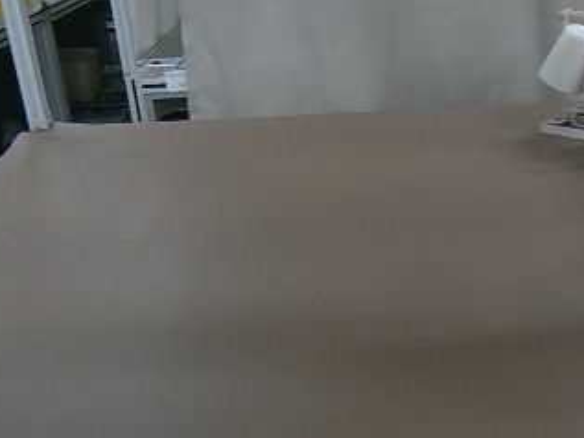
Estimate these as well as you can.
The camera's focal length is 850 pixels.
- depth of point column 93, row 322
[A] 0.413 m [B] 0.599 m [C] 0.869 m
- [C]
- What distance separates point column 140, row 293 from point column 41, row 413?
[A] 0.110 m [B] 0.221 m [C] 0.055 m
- [B]
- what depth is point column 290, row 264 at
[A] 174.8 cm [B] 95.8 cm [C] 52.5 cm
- [B]
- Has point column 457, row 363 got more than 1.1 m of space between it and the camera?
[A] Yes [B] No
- [B]
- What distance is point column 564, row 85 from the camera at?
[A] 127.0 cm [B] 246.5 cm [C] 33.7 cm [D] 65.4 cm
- [A]
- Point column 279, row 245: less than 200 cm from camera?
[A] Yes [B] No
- [A]
